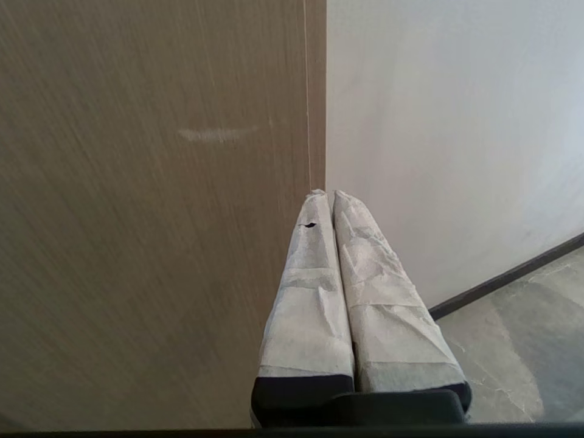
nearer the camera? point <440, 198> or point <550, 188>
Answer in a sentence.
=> Point <440, 198> is nearer the lens.
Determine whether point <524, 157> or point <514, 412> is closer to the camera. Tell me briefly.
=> Should be point <524, 157>.
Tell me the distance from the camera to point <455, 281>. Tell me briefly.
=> Somewhere near 80.4 centimeters.
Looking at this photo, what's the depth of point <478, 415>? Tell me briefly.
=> Roughly 72.4 centimeters from the viewpoint.
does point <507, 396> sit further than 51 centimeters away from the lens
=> Yep
